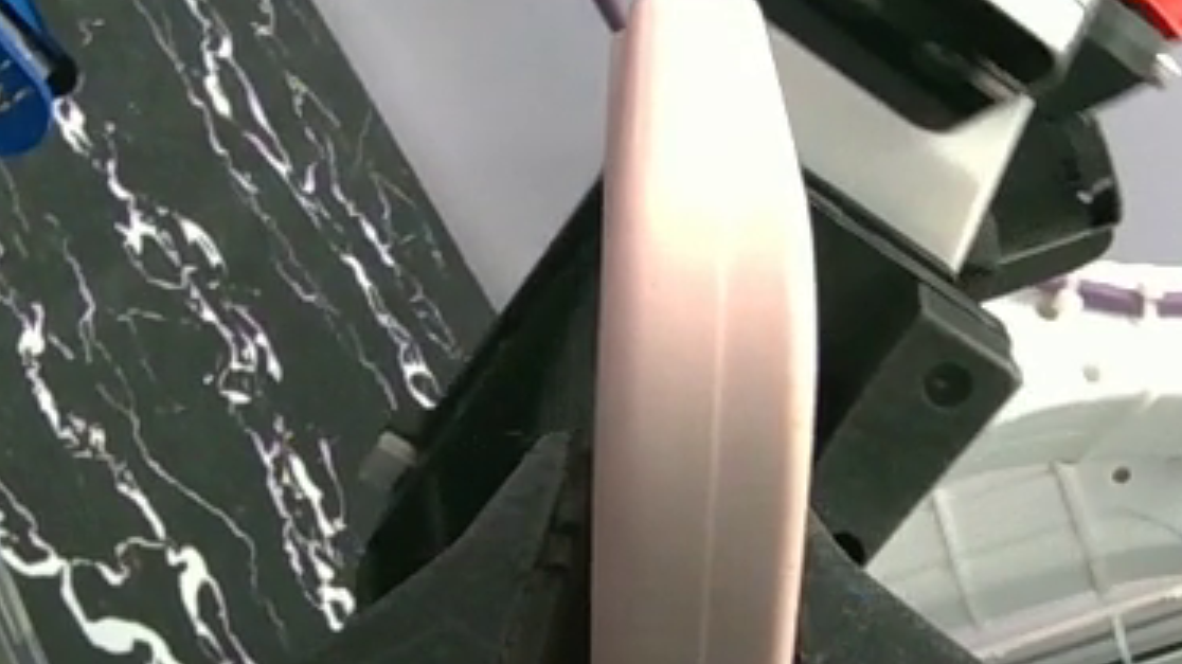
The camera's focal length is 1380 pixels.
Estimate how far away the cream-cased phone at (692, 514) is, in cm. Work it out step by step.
Physical size: about 1.3 cm
Edges: (593, 511), (806, 519)
Apparent size = sqrt((806 - 593)^2 + (519 - 511)^2) = 213 px
Depth = focal length * physical size / apparent size = 1380 * 1.3 / 213 = 8.4 cm
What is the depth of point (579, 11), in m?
0.780
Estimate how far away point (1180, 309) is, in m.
0.413
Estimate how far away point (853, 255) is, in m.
0.223
